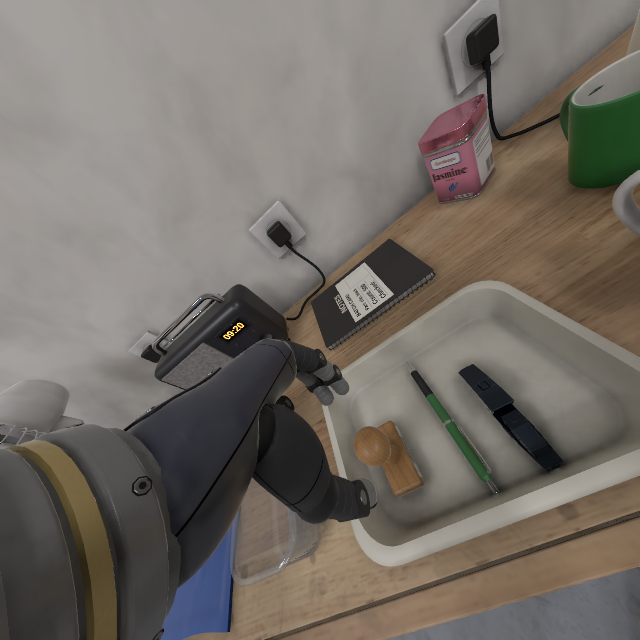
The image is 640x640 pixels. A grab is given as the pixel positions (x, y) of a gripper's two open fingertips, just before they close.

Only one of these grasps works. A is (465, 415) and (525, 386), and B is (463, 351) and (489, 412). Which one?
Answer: A

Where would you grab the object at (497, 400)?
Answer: [[465, 402], [506, 381]]

